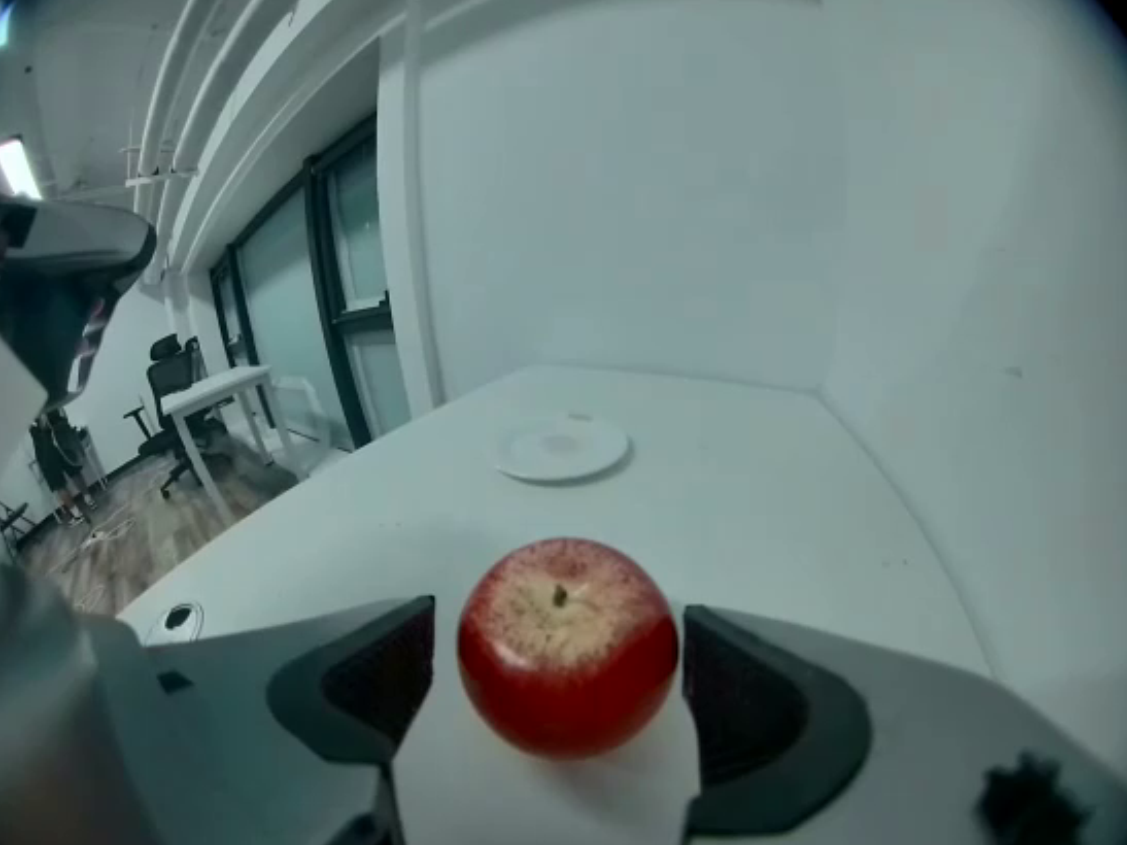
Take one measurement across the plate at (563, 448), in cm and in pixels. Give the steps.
Real size ≈ 13.8 cm
Edges: (497, 448), (627, 448)
Apparent size = 627 - 497 = 130 px
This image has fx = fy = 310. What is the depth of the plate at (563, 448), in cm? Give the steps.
Depth = focal length · real size / apparent size = 310 · 13.8 / 130 = 32.9 cm
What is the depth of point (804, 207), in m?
0.356
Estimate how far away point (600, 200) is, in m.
0.500
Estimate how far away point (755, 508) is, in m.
0.230
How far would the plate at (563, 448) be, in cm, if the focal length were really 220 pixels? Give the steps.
Depth = focal length · real size / apparent size = 220 · 13.8 / 130 = 23.4 cm
